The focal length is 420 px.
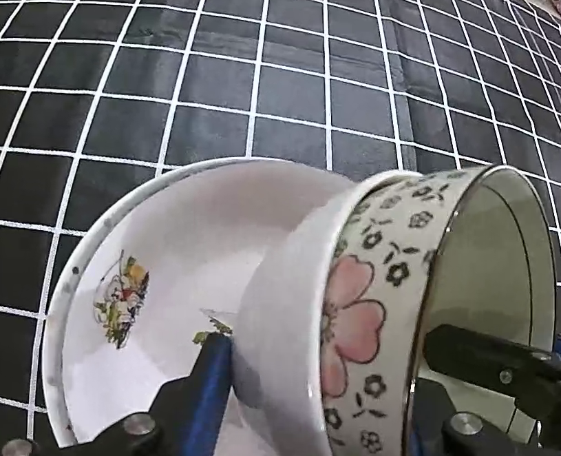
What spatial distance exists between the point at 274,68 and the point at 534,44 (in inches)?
13.61

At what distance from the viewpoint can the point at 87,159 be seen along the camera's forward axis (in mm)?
221

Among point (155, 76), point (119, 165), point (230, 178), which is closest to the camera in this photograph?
point (230, 178)

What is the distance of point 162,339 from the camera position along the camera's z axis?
0.172 m

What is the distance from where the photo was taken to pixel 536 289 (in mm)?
133

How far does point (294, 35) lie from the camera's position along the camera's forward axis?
297mm

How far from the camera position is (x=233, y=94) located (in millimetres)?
261

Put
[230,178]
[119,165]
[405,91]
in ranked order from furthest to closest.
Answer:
[405,91] > [119,165] > [230,178]

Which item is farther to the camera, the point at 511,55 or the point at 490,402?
the point at 511,55

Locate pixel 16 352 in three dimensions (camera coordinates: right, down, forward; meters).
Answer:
(-0.131, 0.061, 0.173)

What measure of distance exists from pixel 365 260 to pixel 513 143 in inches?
11.74

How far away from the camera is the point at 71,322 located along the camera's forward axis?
5.74 inches

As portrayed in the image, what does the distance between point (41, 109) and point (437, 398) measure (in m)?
0.257

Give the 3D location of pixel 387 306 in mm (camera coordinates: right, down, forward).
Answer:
(21, 15, 79)

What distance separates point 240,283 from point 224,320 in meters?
0.019

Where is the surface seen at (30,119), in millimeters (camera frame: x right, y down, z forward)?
(-154, -67, 221)

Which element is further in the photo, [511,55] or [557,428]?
[511,55]

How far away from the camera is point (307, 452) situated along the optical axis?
8.6cm

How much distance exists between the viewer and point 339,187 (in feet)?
0.638

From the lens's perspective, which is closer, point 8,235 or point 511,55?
point 8,235

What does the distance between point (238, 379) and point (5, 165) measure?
195mm

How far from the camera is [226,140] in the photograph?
24.6 centimetres

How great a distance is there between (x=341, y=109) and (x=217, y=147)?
0.299ft
